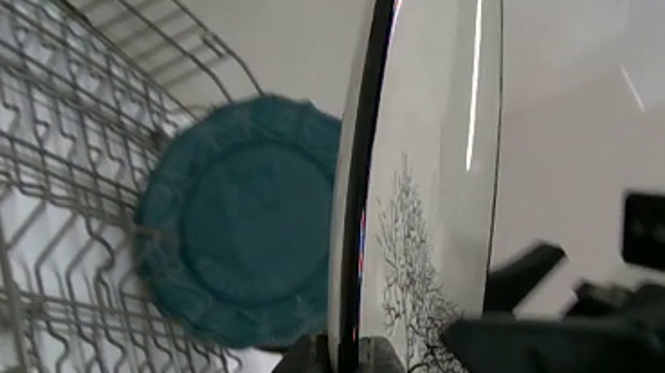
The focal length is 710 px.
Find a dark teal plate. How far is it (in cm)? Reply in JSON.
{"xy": [231, 244], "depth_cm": 56.0}
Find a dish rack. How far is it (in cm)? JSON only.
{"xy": [24, 69], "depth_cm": 51.5}
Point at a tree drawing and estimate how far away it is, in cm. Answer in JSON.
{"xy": [420, 312], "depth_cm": 21.1}
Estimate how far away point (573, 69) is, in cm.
104.7
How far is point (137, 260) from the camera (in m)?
0.565
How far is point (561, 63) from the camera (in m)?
1.018
